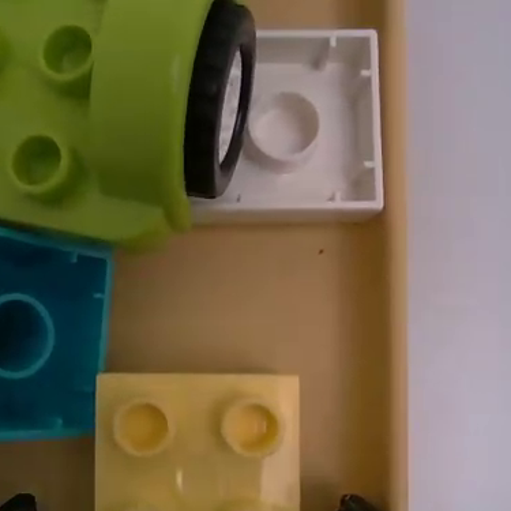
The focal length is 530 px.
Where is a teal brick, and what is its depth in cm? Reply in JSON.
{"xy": [14, 335], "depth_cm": 8.7}
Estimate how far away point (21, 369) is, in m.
0.084
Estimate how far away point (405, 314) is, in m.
0.096
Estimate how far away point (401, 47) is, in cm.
10.0
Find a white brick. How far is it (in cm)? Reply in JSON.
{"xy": [335, 123], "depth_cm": 9.5}
